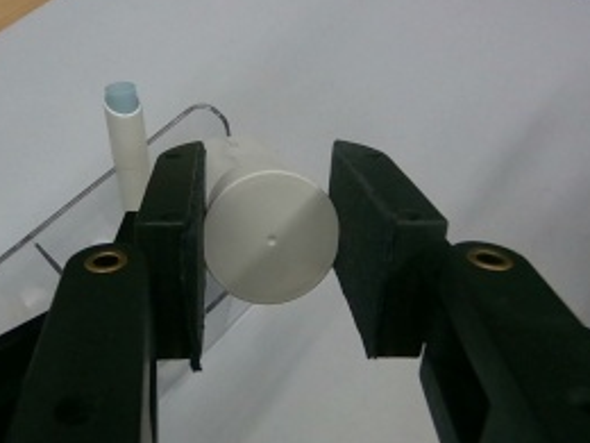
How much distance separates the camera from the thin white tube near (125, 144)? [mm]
162 millimetres
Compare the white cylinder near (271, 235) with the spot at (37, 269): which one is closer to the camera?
the white cylinder near (271, 235)
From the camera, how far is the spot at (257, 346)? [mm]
261 millimetres
